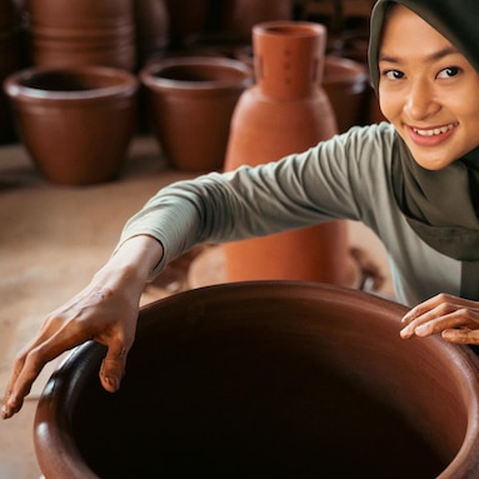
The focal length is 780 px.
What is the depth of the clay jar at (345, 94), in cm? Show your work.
Opposite edges: (349, 59), (339, 133)
True size ≈ 36.7 cm
Size in the image = √((349 - 339)² + (133 - 59)²) = 75 px
Depth = focal length · true size / size in the image = 780 · 36.7 / 75 = 381.7 cm
